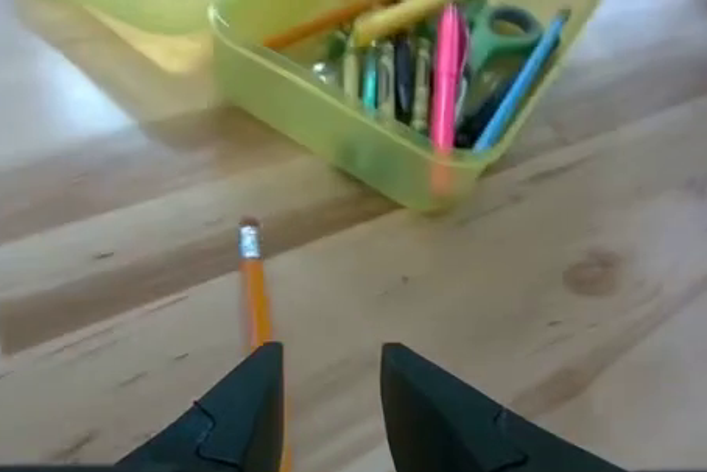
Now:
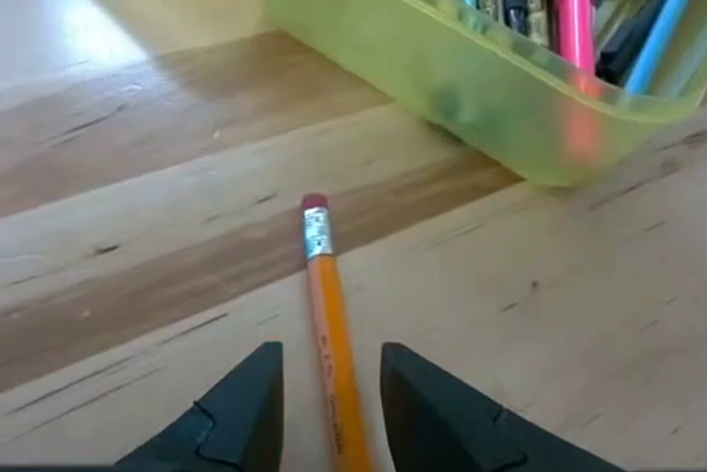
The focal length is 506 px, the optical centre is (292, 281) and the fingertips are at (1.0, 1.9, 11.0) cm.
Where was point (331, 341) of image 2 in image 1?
[256, 318]
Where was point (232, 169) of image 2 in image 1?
[193, 201]
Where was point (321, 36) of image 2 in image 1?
[261, 111]
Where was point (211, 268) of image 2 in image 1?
[175, 268]
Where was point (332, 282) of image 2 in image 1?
[259, 277]
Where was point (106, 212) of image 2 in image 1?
[105, 230]
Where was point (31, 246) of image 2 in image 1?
[54, 253]
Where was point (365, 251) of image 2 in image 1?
[284, 256]
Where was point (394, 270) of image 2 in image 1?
[304, 268]
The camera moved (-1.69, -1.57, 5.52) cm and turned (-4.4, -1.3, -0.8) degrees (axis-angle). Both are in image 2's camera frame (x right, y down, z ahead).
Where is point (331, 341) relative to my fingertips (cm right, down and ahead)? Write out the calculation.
Same point in image 1: (256, 318)
Lens distortion: small
Without the rotation = (256, 318) rotated by (4.4, 1.3, 0.8) degrees = (267, 279)
Parallax in x = 267 - 331 = -64 px
Pixels from centre = 267 - 292 = -25 px
Depth = (focal length · move right - pixels from centre · move ahead) / parallax = (506 · (-1.69) - (-25) · 5.52) / (-64) = (-855.14 - (-138)) / (-64) = -717.14 / (-64) = 11.2 cm
Right of the camera = (x - centre x) · depth / focal length = (331 - 292) · 11.2 / 506 = 0.9 cm
Down from the camera = (y - centre y) · depth / focal length = (341 - 281) · 11.2 / 506 = 1.3 cm
From the fingertips = (right, down, depth) - fingertips = (0.9, 1.3, 11.2) - (1.0, 1.9, 11.0) = (-0.1, -0.6, 0.2) cm
Between the fingers? yes
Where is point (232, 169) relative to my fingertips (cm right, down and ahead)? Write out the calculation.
Same point in image 1: (193, 201)
Lens distortion: small
Without the rotation = (193, 201) rotated by (4.4, 1.3, 0.8) degrees = (205, 160)
Parallax in x = 205 - 232 = -27 px
Pixels from centre = 205 - 292 = -87 px
Depth = (focal length · move right - pixels from centre · move ahead) / parallax = (506 · (-1.69) - (-87) · 5.52) / (-27) = (-855.14 - (-480.24)) / (-27) = -374.9 / (-27) = 13.9 cm
Right of the camera = (x - centre x) · depth / focal length = (232 - 292) · 13.9 / 506 = -1.6 cm
Down from the camera = (y - centre y) · depth / focal length = (169 - 281) · 13.9 / 506 = -3.1 cm
From the fingertips = (right, down, depth) - fingertips = (-1.6, -3.1, 13.9) - (1.0, 1.9, 11.0) = (-2.6, -5.0, 2.9) cm
Between the fingers? no
